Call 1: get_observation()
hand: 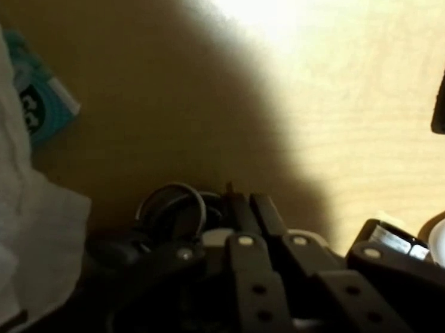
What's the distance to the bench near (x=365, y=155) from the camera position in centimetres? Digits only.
24

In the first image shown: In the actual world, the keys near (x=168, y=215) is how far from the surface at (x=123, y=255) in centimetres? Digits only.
3

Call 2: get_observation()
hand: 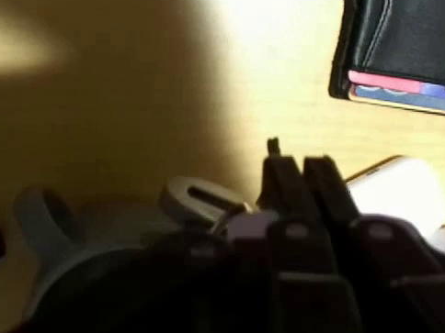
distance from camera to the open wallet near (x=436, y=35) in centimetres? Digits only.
36

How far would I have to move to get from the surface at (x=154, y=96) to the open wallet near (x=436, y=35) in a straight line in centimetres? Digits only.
15

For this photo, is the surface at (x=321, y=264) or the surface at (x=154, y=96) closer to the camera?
surface at (x=321, y=264)

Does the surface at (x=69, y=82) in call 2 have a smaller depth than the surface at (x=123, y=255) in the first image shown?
no

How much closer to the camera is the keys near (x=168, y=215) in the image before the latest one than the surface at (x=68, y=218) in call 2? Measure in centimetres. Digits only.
12

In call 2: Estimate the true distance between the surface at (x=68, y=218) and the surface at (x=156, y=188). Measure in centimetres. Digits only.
5

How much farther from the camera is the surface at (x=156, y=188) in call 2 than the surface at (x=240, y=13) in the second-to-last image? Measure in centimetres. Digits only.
15

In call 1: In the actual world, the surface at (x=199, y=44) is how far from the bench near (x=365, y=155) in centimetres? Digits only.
11

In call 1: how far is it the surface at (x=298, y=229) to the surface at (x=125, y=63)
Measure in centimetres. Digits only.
13

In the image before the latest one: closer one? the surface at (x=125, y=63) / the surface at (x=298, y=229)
surface at (x=125, y=63)

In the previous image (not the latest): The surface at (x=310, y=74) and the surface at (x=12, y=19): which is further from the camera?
surface at (x=310, y=74)

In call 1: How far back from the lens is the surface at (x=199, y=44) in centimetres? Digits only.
21

